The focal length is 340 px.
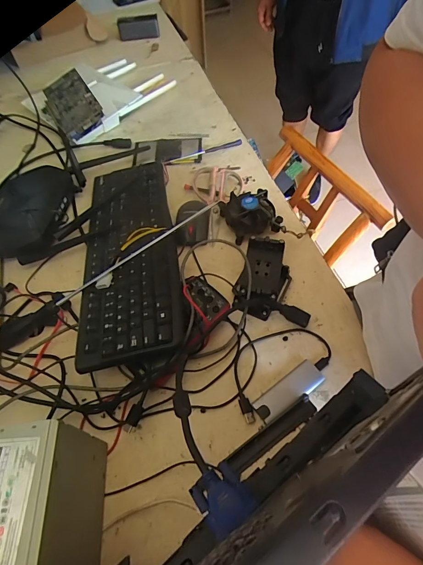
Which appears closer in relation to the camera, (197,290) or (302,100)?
(197,290)

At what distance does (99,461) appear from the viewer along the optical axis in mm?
387

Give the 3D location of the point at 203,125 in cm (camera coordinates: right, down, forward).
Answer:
(-1.9, -36.7, 79.0)

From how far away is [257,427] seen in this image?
0.44m

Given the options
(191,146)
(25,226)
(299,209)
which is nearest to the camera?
(25,226)

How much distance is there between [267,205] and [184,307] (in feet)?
0.88

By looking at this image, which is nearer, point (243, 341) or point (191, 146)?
point (243, 341)

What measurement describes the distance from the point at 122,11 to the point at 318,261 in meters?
0.67

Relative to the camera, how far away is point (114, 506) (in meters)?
0.40

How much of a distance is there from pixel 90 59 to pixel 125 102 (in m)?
0.13

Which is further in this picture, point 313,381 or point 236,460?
point 313,381

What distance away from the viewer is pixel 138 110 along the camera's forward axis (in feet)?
2.48

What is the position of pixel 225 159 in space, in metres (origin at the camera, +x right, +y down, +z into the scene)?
(0.030, -0.267, 0.730)

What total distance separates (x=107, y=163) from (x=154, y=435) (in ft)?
1.68

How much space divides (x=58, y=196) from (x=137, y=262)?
0.23 m

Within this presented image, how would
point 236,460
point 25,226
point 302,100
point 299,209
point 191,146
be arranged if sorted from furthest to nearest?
1. point 302,100
2. point 299,209
3. point 191,146
4. point 25,226
5. point 236,460

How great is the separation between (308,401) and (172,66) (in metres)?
0.83

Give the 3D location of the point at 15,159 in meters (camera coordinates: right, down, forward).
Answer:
(-0.403, -0.252, 0.694)

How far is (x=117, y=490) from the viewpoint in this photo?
1.330ft

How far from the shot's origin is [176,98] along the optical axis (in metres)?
0.82

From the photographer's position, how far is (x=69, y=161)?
65.8cm

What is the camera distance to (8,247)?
1.909ft

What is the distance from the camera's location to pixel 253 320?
0.53 metres
